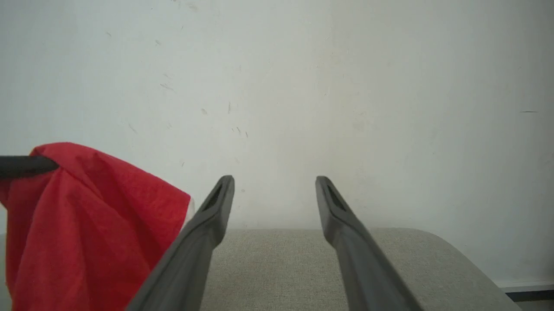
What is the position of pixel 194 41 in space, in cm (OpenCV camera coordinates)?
(-17.4, -25.0, 47.0)

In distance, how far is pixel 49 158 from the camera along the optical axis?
171 mm

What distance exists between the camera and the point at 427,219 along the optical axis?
0.532 metres

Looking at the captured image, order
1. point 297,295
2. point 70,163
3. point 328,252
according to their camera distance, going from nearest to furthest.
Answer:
1. point 70,163
2. point 297,295
3. point 328,252

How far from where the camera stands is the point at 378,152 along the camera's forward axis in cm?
49.3

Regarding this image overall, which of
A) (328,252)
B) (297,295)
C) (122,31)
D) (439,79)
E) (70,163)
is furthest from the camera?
(122,31)

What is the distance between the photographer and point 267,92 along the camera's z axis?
0.482 meters

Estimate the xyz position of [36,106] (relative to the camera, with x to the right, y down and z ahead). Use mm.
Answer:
(-656, -132, 564)

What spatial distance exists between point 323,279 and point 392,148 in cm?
33.1

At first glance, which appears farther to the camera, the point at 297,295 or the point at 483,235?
the point at 483,235

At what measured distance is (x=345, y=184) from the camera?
526 millimetres

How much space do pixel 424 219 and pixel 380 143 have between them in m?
0.241

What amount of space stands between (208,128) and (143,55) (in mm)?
221

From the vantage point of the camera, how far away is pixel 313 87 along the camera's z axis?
18.38 inches

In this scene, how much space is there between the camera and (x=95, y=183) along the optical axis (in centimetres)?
18.5

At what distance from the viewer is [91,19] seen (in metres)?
0.481

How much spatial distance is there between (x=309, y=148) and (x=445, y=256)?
321mm

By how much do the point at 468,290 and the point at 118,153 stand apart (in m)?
0.779

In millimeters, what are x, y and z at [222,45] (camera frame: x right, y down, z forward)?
(-112, -239, 465)

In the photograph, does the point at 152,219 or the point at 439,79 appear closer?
the point at 152,219

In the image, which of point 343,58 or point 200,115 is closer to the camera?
point 343,58

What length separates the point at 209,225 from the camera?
3.24 inches

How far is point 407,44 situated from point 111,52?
2.162 ft
